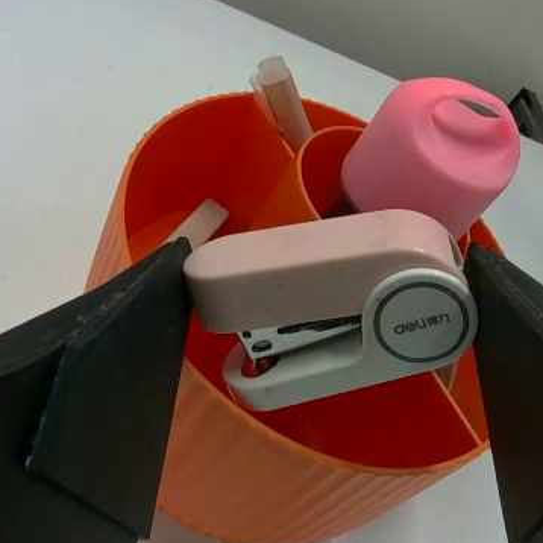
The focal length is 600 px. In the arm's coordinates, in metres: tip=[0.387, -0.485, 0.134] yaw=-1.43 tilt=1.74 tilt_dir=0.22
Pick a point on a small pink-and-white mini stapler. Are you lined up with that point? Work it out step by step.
Small pink-and-white mini stapler: pixel (345, 304)
Going straight down, the gripper lands at: (329, 261)
Gap right in the picture: about 0.001 m
Gap up in the picture: about -0.019 m
Picture right, in the arm's axes = (cos(yaw), sin(yaw)) = (cos(-1.43), sin(-1.43)) = (0.140, -0.990)
Picture up, in the arm's axes = (-sin(yaw), cos(yaw)) = (0.990, 0.140)
Move = gap right * picture right + gap up * picture up = 0.001 * (0.140, -0.990) + (-0.019) * (0.990, 0.140) = (-0.019, -0.004) m
Goal = tip + move = (0.387, -0.485) + (-0.019, -0.004) = (0.368, -0.489) m
Distance to move = sqrt((-0.019)^2 + (-0.004)^2) = 0.019 m
Lined up (within 0.02 m)? 0.019 < 0.02, so yes
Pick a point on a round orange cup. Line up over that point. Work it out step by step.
Round orange cup: pixel (295, 475)
Going straight down, the gripper lands at: (329, 261)
Gap right in the picture: about 0.009 m (as if seen from straight overhead; perspective puts the point's pixel left of the landing spot)
Gap up in the picture: about -0.036 m
Picture right, in the arm's axes = (cos(yaw), sin(yaw)) = (cos(-1.43), sin(-1.43)) = (0.140, -0.990)
Picture up, in the arm's axes = (-sin(yaw), cos(yaw)) = (0.990, 0.140)
Move = gap right * picture right + gap up * picture up = 0.009 * (0.140, -0.990) + (-0.036) * (0.990, 0.140) = (-0.034, -0.014) m
Goal = tip + move = (0.387, -0.485) + (-0.034, -0.014) = (0.353, -0.499) m
Distance to move = sqrt((-0.034)^2 + (-0.014)^2) = 0.037 m
Already lined up (within 0.02 m)? 0.037 >= 0.02, so no
